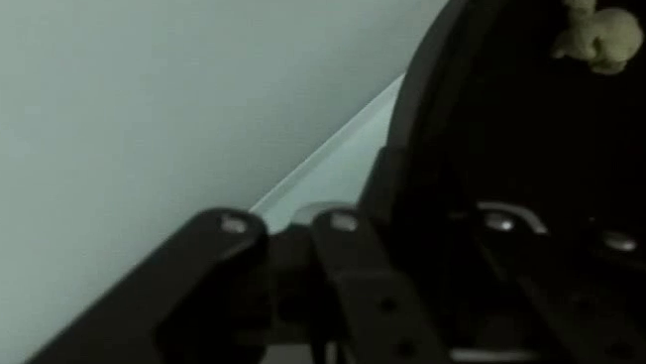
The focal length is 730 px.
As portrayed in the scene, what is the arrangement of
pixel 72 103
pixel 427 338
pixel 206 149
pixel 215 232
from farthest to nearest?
pixel 206 149 → pixel 72 103 → pixel 215 232 → pixel 427 338

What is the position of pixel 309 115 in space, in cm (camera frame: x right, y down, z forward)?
(-0.5, -2.4, 25.7)

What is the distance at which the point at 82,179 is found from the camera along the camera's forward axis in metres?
0.216

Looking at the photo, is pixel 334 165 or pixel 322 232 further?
pixel 334 165

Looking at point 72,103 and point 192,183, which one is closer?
point 72,103

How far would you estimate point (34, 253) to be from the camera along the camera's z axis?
0.711ft

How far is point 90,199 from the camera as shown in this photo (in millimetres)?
220

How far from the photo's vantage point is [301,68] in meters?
0.247

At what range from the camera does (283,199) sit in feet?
0.845

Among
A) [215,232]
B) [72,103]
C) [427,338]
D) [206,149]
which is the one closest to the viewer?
[427,338]

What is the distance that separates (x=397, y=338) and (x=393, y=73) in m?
0.191

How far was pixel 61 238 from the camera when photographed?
22.0cm

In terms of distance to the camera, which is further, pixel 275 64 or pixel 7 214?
pixel 275 64

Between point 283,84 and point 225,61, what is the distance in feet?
0.084

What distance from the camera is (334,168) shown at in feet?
0.846

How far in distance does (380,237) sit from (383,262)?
0.040 ft

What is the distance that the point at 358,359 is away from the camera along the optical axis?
8.8 cm

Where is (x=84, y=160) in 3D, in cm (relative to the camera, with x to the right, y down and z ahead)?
(-7.1, -0.6, 21.3)

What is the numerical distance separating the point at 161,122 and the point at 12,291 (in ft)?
0.222

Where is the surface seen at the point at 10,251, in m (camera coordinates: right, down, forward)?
(-0.093, 0.021, 0.212)

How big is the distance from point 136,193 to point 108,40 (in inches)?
2.05

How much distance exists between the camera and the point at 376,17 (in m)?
0.257
